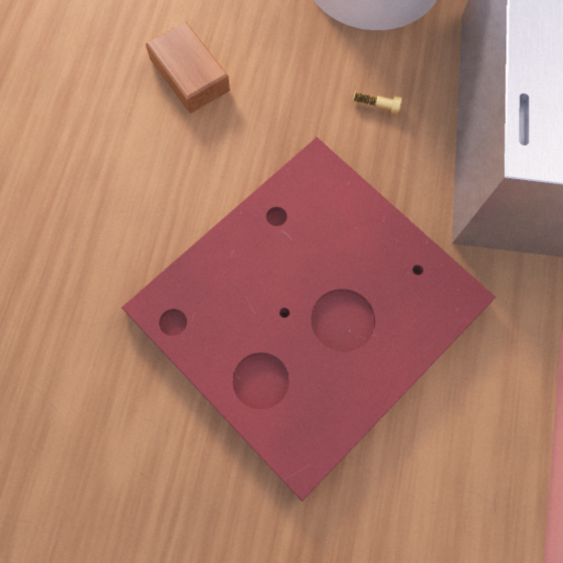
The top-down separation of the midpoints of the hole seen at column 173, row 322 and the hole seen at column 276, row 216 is 72 millimeters.
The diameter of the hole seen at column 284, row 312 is 5 millimeters.
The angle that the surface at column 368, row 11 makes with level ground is 86 degrees.
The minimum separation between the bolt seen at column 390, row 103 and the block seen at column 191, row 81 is 67 millimeters.
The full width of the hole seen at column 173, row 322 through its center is 13 millimeters.
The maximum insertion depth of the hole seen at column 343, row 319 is 4 millimeters.
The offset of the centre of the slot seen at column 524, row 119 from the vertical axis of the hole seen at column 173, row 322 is 163 millimeters.
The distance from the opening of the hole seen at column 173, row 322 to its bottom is 4 millimeters.
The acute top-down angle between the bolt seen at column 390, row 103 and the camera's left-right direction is 14 degrees.
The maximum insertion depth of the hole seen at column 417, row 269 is 9 millimeters.
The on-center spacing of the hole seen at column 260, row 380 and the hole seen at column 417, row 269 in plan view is 92 millimeters.
